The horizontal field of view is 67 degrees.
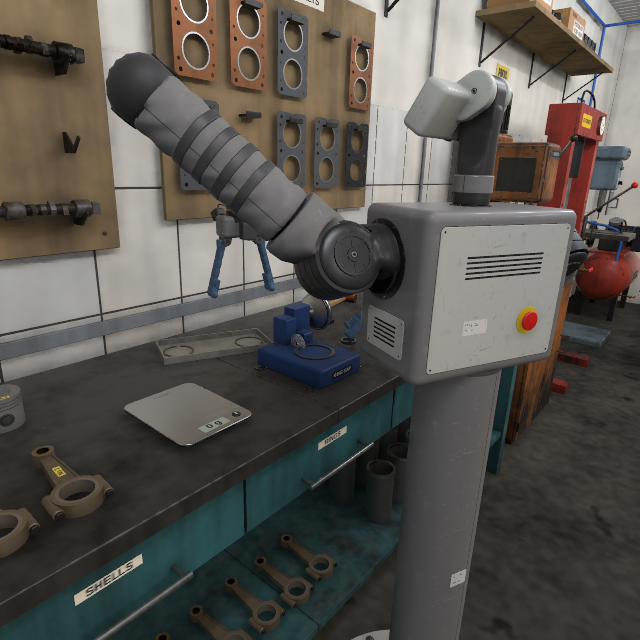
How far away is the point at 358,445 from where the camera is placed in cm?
116.1

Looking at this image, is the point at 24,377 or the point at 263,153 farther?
the point at 263,153

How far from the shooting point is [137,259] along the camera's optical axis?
4.318 ft

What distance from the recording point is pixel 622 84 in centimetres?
505.0

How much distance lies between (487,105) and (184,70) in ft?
2.848

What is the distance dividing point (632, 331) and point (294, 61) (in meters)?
4.232

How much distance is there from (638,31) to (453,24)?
12.939 ft

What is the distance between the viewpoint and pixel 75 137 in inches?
43.52

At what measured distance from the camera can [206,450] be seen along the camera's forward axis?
87.1 cm

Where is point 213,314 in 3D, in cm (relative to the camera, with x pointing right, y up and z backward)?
(-34.8, 1.8, -156.4)

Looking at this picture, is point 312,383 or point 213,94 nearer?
point 312,383

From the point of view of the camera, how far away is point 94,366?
1208 mm

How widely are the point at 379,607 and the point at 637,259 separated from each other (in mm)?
4874

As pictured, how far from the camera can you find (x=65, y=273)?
1.178 meters

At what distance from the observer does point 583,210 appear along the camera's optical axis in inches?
132.59

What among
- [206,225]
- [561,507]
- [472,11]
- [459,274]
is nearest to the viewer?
[459,274]

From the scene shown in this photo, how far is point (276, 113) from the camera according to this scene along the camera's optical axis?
1.551 m

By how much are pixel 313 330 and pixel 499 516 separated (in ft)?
3.894

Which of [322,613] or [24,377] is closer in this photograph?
[24,377]

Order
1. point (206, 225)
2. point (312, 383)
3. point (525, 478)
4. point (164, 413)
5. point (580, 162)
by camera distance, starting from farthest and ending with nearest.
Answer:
point (580, 162), point (525, 478), point (206, 225), point (312, 383), point (164, 413)

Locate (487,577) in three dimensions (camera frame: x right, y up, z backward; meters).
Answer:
(0.589, -0.906, -1.686)

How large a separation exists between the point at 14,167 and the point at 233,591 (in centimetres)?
118.7

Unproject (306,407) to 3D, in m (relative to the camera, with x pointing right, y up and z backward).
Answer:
(-0.029, -0.190, -1.038)
